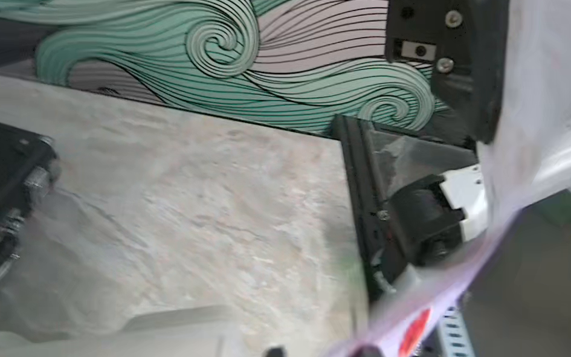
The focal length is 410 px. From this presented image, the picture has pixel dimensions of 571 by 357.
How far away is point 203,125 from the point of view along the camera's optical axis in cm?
65.1

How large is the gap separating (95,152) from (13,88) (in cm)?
16.7

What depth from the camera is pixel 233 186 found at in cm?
58.7

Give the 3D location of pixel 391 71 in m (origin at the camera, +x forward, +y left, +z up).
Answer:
(0.698, -0.191, 0.180)

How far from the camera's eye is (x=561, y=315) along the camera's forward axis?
58.0 cm

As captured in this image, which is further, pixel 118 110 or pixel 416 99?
pixel 416 99

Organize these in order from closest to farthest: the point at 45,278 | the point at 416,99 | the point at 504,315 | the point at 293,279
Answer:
the point at 45,278
the point at 293,279
the point at 504,315
the point at 416,99

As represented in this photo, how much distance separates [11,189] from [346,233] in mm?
392

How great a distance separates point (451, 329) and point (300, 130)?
41.3 cm

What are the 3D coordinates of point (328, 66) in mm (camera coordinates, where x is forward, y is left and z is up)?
(687, -77, 184)

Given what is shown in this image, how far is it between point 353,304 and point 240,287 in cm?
13.8

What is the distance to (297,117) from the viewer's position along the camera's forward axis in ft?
2.489

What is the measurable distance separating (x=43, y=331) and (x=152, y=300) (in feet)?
0.316

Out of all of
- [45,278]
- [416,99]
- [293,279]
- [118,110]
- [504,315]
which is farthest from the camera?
[416,99]

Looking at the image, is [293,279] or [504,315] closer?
[293,279]

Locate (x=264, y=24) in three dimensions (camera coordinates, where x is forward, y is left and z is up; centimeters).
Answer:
(63.2, 3.2, 23.1)

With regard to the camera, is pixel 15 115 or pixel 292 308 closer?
pixel 292 308

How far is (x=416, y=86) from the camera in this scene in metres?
0.718

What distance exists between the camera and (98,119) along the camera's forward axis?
60.7 cm

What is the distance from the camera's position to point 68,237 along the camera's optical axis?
486 mm

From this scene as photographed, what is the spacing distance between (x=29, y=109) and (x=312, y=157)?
1.342 feet

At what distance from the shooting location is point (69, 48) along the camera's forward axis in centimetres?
65.5

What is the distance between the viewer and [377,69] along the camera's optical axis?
695 millimetres
